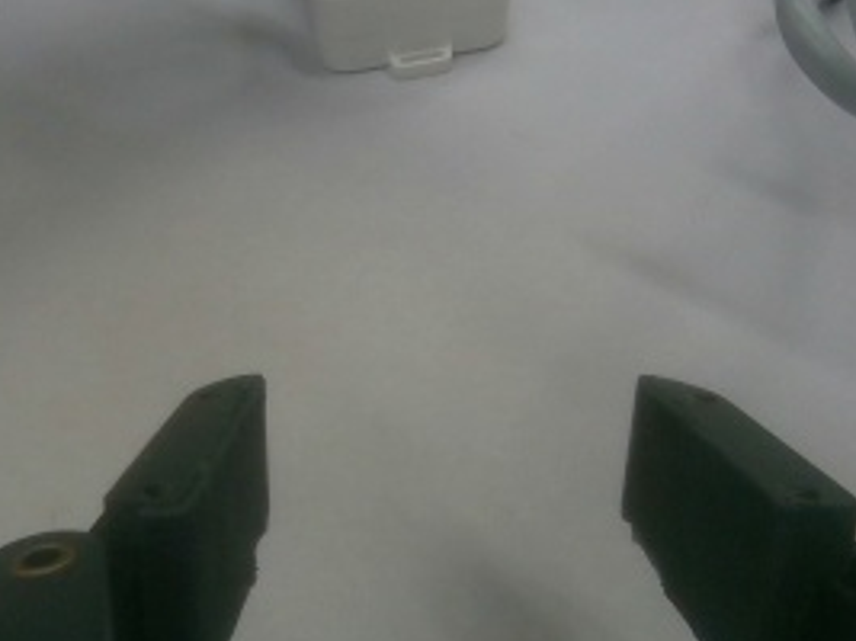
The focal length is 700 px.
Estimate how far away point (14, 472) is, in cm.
16.3
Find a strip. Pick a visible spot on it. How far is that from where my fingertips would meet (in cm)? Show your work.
Where the fingertips would meet: pixel (441, 418), depth ≈ 11.2 cm
Strip: pixel (405, 30), depth ≈ 24.0 cm
Forward = object depth - fingertip depth = 24.0 - 11.2 = 12.8 cm
Right of the fingertips ≈ -0.2 cm
Down from the fingertips ≈ -12.7 cm
Total distance = sqrt(forward^2 + right^2 + down^2) = sqrt(12.8^2 + (-0.2)^2 + (-12.7)^2) = 18.0 cm
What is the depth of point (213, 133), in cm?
23.6
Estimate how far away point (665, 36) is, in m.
0.247
